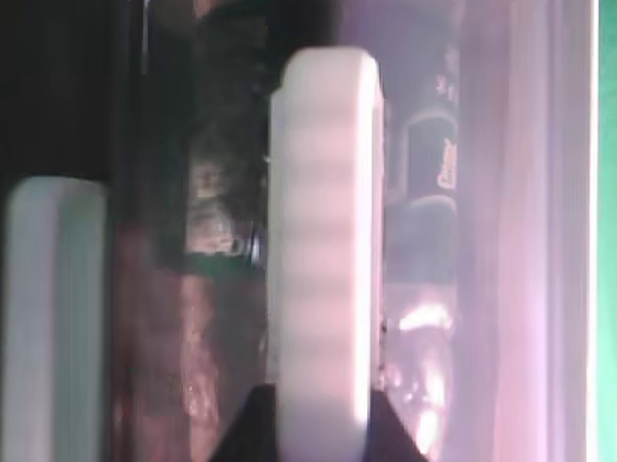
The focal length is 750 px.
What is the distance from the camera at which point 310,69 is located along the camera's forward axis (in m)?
0.10

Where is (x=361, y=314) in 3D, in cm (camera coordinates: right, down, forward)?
(0.7, 1.1, 10.0)

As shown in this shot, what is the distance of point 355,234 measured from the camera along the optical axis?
0.10m

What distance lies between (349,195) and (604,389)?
1.112ft

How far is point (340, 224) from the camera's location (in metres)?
0.10

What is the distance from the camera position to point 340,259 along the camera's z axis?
0.10 metres

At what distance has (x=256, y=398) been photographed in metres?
0.11

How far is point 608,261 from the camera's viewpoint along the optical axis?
0.39 meters

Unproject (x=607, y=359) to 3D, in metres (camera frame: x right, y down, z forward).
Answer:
(0.156, 0.067, 0.392)

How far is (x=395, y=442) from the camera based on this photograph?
9.5 centimetres

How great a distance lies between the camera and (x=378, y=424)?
0.10m

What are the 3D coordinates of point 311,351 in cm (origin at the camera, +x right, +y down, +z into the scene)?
(0.0, 1.6, 10.0)

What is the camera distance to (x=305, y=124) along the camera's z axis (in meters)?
0.10
